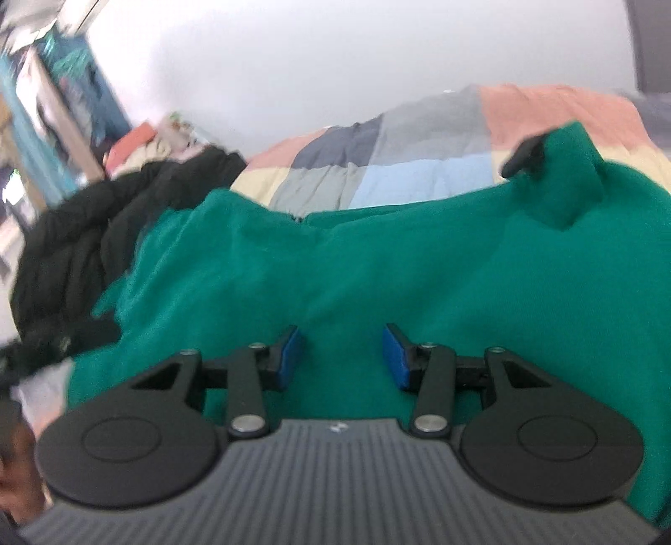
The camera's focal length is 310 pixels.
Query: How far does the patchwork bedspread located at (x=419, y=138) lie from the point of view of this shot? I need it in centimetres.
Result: 40.8 centimetres.
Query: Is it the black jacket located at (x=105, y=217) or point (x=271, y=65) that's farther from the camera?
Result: Farther: point (x=271, y=65)
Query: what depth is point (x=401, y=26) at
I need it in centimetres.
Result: Somewhere near 109.7 centimetres.
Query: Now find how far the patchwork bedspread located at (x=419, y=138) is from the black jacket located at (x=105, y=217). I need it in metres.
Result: 0.651 metres or so.
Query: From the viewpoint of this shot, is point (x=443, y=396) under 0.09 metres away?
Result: Yep
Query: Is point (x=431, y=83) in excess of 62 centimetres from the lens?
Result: Yep
